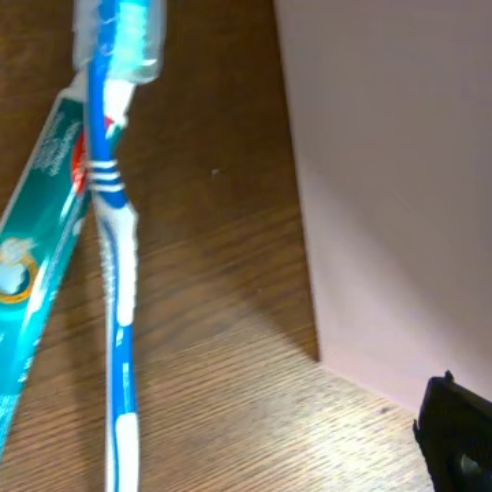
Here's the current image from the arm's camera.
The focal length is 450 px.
(1) If you compare how far the container near x=413, y=192 and the toothbrush near x=119, y=274 are from the gripper's fingertips, which one is closer?
Solution: toothbrush
(2) The toothpaste tube near x=18, y=301 is the destination. Which way should the toothbrush near x=119, y=274 be pushed: left or right?
Solution: left
(3) On the screen, to get to the container near x=413, y=192, which vertical direction does the toothpaste tube near x=18, y=301 need to take?
Solution: up
(4) Does the gripper overshoot the toothpaste tube near x=18, y=301 with its fingertips when it advances 0.022 metres in its pointing direction?
Solution: no
